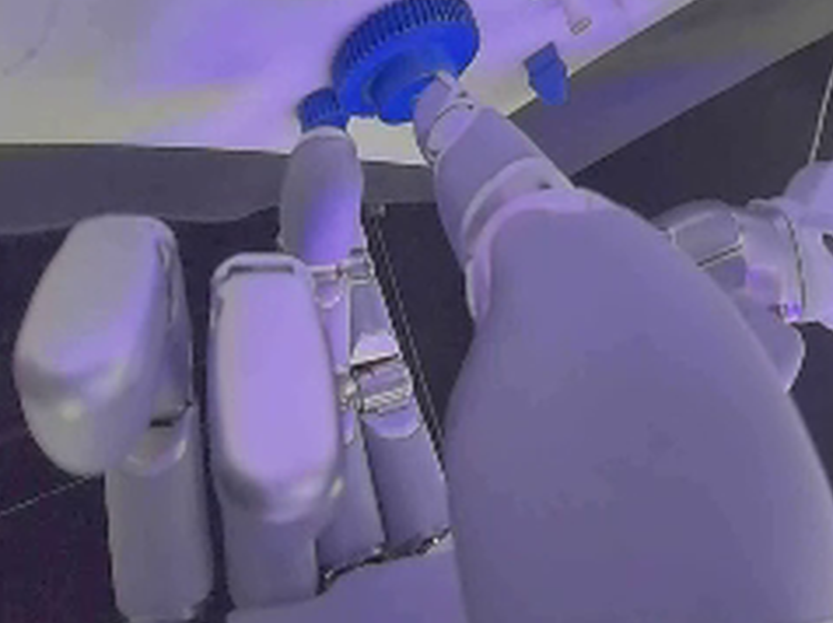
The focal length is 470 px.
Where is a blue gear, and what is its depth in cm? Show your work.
Position in the image: (383, 64)
Endpoints: (345, 105), (464, 2)
Span in pixels = sqrt((464 - 345)^2 + (105 - 2)^2) = 157 px
True span: about 5.5 cm
Distance = focal length * true span / span in pixels = 470 * 5.5 / 157 = 16.5 cm
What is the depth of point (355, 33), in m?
0.158
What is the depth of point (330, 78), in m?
0.180
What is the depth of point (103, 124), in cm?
12.8
